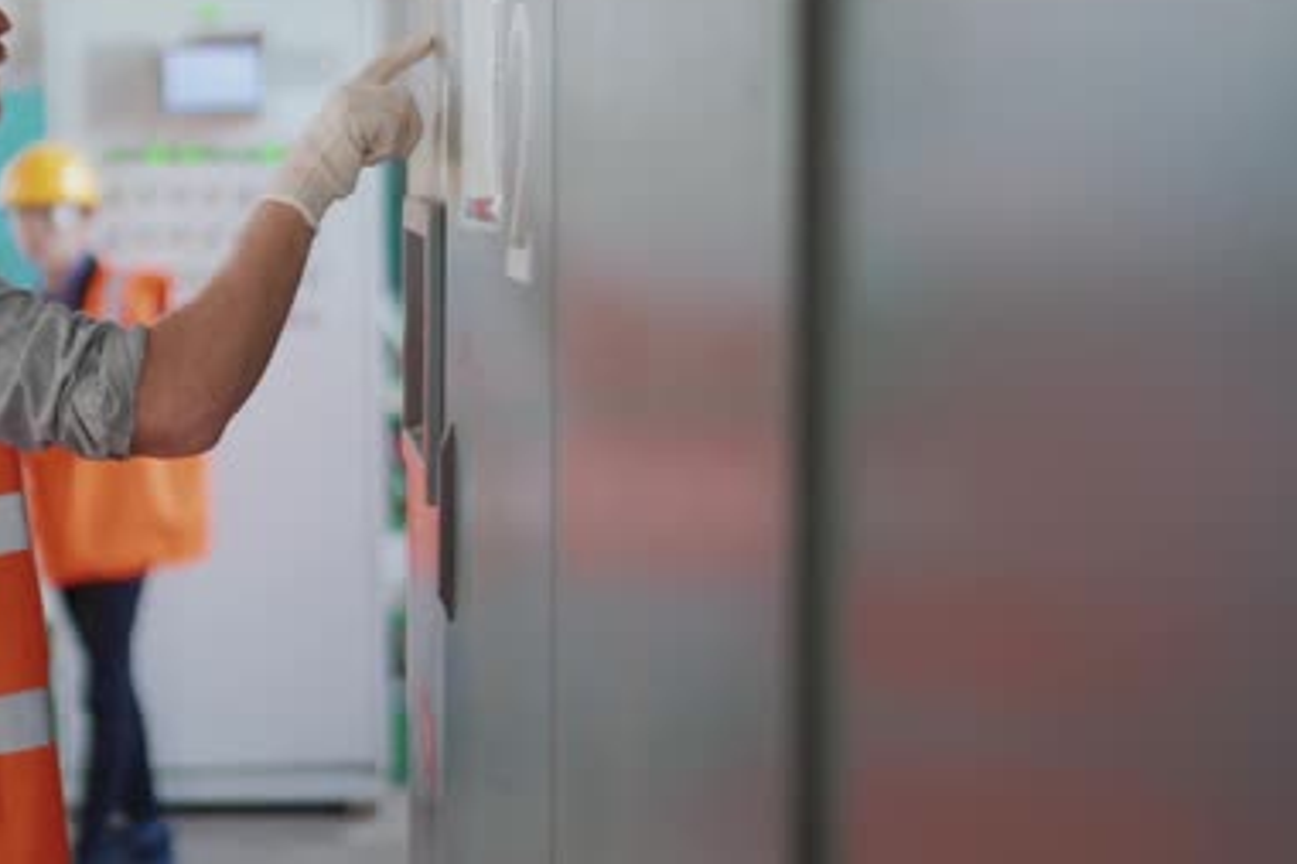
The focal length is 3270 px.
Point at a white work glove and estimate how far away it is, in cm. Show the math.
Pixel: (353, 134)
Endpoints: (291, 206), (435, 39)
Span in the image = √((435 − 291)² + (206 − 39)²) = 221 px
True span ≈ 21.9 cm
Distance from the camera = focal length × true span / span in the image = 3270 × 21.9 / 221 = 324.0 cm
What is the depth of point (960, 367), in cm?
179.4
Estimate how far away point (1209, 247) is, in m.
1.683
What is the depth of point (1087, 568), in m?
1.729
